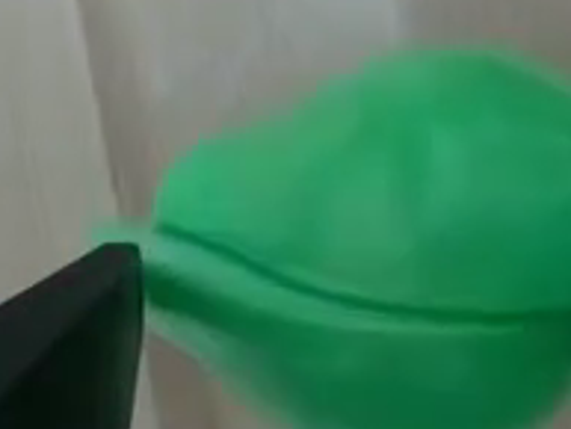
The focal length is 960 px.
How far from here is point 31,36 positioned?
13.9 centimetres

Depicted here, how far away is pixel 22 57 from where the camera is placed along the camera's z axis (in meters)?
0.140

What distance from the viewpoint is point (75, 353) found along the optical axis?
0.084 metres

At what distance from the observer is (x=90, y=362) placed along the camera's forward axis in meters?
0.088

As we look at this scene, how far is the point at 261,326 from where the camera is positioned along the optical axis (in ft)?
0.369

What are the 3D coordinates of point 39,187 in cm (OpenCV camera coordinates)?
(-3.6, -0.4, 14.1)

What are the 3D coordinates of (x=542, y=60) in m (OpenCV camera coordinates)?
(0.038, -0.023, 0.141)

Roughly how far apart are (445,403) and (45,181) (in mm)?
67

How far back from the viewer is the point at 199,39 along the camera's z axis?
140 millimetres

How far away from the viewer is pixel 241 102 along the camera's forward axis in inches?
5.54

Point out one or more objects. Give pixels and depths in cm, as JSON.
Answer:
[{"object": "green pear-shaped toy fruit", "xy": [397, 255], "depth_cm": 10.8}]

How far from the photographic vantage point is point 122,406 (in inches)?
3.93

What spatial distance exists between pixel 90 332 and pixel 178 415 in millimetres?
61
